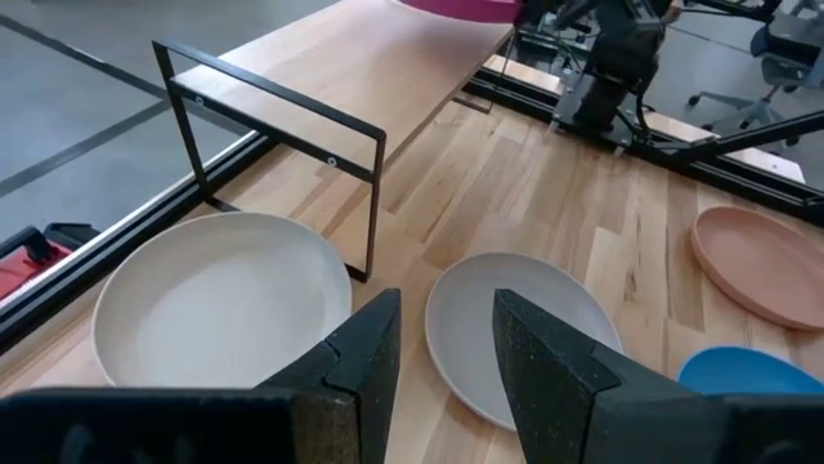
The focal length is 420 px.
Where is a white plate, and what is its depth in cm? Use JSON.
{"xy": [227, 295], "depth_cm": 38.2}
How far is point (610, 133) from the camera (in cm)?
65.1
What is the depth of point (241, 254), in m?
0.412
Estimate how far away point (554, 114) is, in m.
0.668
